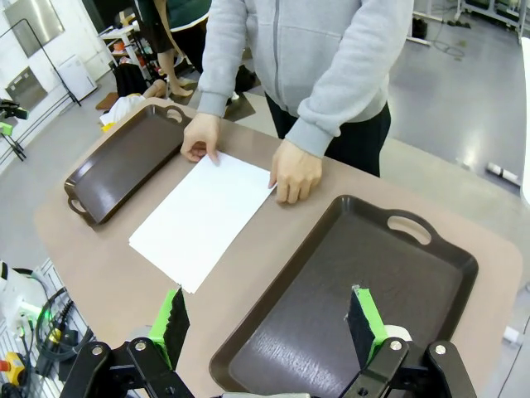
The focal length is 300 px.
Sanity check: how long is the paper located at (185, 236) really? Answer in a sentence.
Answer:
Tip to tip, the paper located at (185, 236) measures about 11.6 inches.
